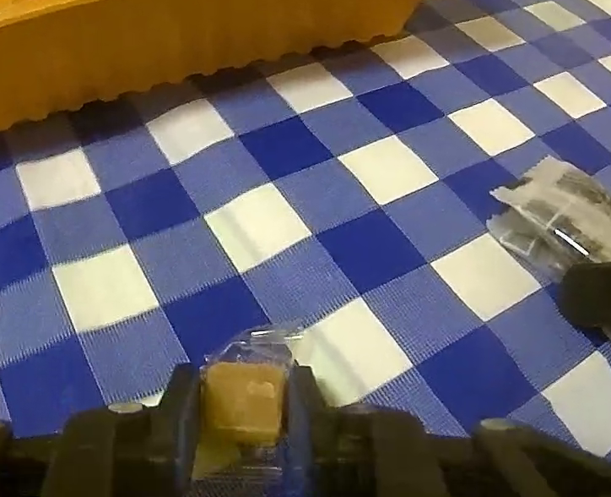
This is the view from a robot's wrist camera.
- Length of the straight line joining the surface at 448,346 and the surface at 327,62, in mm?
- Around 146 mm.
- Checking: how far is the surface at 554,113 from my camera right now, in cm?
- Maybe 26.0 cm.
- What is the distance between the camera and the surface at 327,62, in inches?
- Maybe 10.7 in.
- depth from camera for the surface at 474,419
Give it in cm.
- Maybe 16.9 cm.
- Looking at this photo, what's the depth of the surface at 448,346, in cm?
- Around 18.4 cm.
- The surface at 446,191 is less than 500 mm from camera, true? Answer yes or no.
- yes
